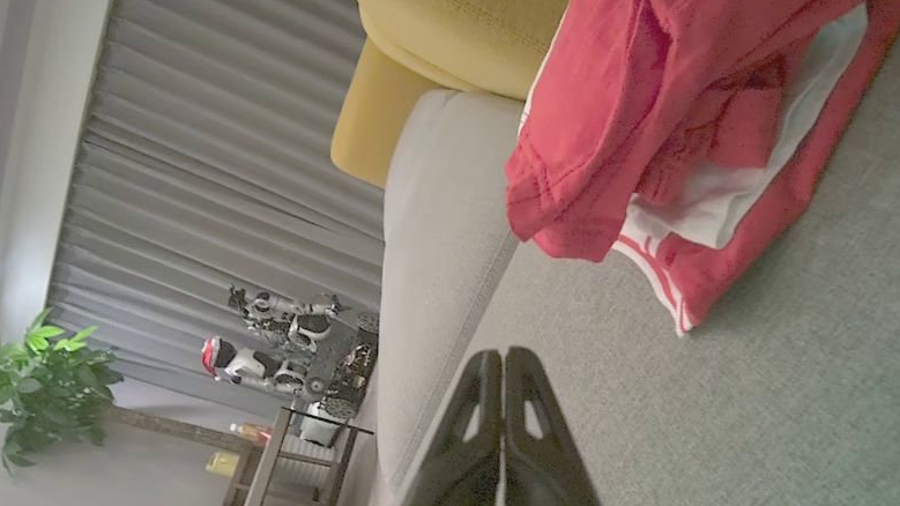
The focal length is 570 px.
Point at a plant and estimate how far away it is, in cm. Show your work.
Pixel: (47, 381)
Opposite edges: (19, 342), (77, 442)
Apparent size = √((77 − 19)² + (442 − 342)²) = 116 px
Physical size ≈ 64.3 cm
Depth = focal length × physical size / apparent size = 570 × 64.3 / 116 = 316.0 cm
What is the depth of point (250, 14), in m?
3.29
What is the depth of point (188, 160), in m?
3.52
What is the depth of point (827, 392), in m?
0.16
